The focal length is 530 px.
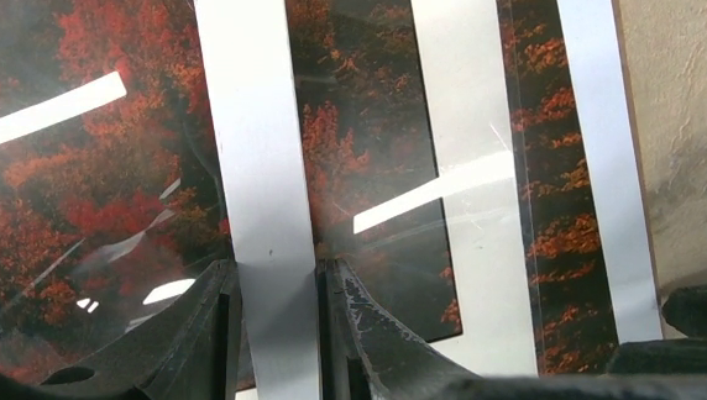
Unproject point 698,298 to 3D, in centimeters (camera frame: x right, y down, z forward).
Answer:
(11.3, 3.2, 18.4)

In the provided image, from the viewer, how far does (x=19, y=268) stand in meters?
0.154

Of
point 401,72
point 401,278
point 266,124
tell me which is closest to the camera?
point 266,124

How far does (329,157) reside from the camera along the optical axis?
0.162 m

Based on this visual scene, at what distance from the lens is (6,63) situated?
0.138 meters

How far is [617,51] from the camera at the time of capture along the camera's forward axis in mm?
168

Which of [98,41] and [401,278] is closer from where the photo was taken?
[98,41]

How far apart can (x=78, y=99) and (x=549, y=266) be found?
0.520 feet

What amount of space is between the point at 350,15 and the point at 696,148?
124 mm

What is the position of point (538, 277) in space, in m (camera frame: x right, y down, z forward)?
(0.062, 0.026, 0.187)

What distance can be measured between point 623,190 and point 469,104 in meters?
0.063

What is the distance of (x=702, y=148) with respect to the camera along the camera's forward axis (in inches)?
7.26

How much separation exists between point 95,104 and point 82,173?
2.1 centimetres

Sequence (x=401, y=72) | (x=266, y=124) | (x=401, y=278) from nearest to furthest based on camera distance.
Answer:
(x=266, y=124) < (x=401, y=72) < (x=401, y=278)

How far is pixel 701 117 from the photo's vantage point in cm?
18.1

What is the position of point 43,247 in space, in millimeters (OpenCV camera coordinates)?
(-94, 15, 154)

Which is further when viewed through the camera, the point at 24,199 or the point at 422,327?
the point at 422,327

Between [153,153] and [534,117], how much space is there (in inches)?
4.61

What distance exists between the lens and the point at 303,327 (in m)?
0.153

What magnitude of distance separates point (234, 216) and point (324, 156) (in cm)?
3.7

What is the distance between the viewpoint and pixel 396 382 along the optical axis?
0.237ft

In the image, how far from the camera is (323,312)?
0.148 meters

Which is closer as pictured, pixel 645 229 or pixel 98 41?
pixel 98 41
